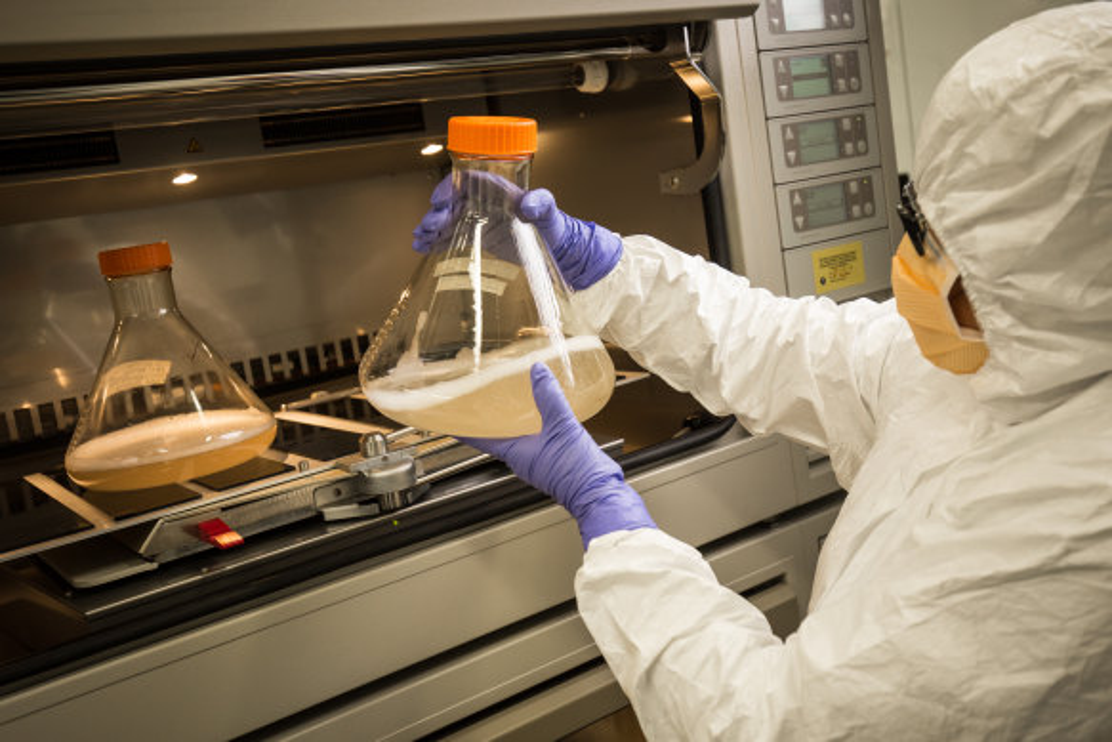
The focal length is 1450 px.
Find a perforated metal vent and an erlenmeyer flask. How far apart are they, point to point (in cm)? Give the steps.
Perforated metal vent: pixel (342, 124), depth ≈ 147.9 cm
Erlenmeyer flask: pixel (485, 308), depth ≈ 118.9 cm
Gap across the image ≈ 25.6 cm
Depth gap = 147.9 − 118.9 = 29.0 cm
Distance = √(gap across the image² + depth gap²) = √(25.6² + 29.0²) = 38.7 cm
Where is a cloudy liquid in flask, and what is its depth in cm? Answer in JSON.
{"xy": [500, 391], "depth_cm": 115.5}
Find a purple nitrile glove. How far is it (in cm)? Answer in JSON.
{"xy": [550, 222], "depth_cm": 131.1}
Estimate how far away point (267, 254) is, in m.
1.575
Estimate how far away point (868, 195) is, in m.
1.577
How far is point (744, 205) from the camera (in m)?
1.478
